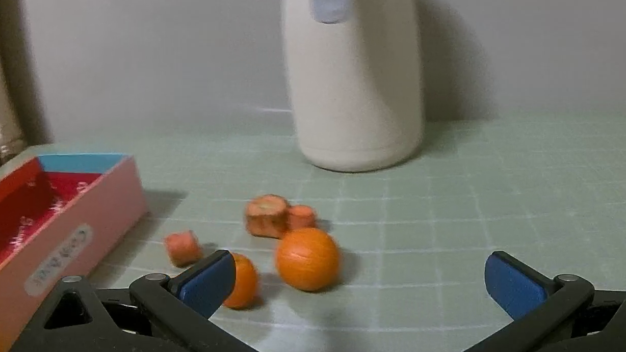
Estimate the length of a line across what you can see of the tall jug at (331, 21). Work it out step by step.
Actual span ≈ 12.2 cm
Opposite edges: (281, 25), (416, 16)
Apparent span = √((416 - 281)² + (25 - 16)²) = 135 px
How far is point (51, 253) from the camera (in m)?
0.194
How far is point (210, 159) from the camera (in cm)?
42.1
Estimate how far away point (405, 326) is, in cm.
19.0
